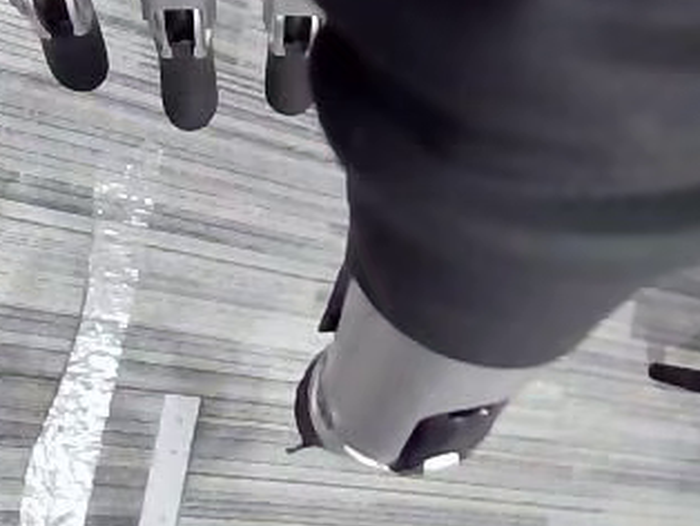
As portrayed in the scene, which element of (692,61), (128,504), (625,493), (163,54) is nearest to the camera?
(692,61)

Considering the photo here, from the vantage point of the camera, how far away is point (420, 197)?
0.06 m

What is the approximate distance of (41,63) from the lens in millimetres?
507

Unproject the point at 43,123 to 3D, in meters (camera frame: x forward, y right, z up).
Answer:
(0.514, -0.250, 0.113)

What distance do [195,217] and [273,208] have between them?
7.6 centimetres

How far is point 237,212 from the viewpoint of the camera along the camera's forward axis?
0.60 meters

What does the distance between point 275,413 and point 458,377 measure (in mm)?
548

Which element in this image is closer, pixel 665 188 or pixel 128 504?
pixel 665 188

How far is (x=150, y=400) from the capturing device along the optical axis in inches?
22.87

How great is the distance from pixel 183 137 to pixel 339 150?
53.0 centimetres

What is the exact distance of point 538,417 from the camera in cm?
79.3

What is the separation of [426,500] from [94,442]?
1.139ft

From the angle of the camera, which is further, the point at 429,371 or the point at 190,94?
the point at 190,94

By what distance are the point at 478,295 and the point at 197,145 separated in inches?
20.87

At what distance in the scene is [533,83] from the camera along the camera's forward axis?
0.05 meters

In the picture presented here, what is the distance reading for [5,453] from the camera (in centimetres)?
53.1

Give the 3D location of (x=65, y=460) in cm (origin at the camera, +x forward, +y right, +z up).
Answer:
(55.2, -23.8, -16.4)

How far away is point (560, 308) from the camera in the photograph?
86 millimetres

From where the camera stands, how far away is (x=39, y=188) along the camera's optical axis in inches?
20.43

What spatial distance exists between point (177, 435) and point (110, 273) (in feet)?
0.51

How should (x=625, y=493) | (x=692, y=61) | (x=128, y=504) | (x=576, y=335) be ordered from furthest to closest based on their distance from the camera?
(x=625, y=493)
(x=128, y=504)
(x=576, y=335)
(x=692, y=61)

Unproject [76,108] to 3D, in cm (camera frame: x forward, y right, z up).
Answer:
(52.5, -22.7, 12.8)
